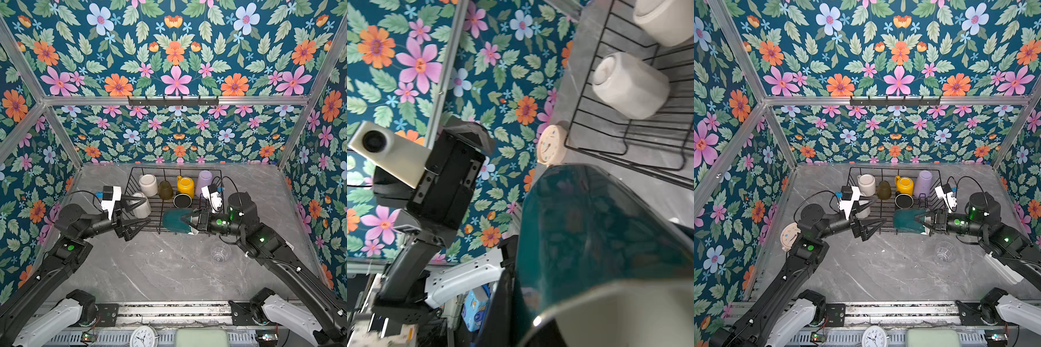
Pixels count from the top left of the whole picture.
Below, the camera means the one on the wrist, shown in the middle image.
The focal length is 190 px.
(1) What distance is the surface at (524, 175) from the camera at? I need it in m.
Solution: 0.830 metres
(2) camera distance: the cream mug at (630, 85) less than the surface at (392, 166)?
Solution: no
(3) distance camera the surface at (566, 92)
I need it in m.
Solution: 0.661 metres
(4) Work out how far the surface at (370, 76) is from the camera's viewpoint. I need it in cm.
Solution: 56.7 centimetres
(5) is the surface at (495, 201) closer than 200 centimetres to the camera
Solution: yes
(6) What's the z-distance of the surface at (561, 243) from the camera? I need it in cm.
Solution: 6.9 centimetres
